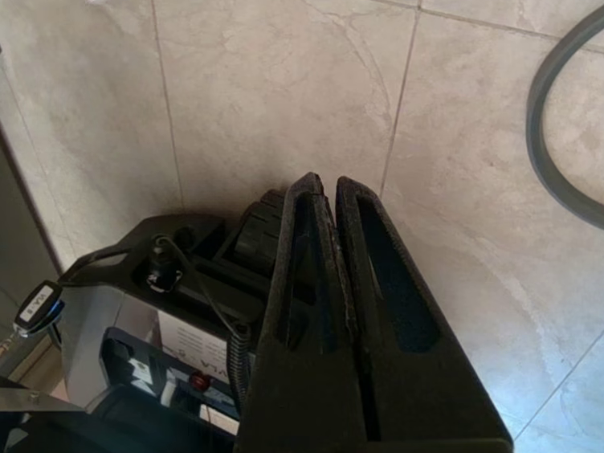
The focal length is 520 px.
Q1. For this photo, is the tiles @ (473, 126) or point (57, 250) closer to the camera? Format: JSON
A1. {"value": "tiles @ (473, 126)"}

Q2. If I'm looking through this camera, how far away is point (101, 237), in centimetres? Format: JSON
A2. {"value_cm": 100.8}

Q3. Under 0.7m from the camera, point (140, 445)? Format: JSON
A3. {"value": true}

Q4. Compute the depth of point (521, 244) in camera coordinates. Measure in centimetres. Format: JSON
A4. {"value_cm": 59.8}

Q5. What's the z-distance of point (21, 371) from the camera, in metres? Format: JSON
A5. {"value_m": 1.174}

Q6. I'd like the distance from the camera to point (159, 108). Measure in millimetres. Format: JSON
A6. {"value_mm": 695}

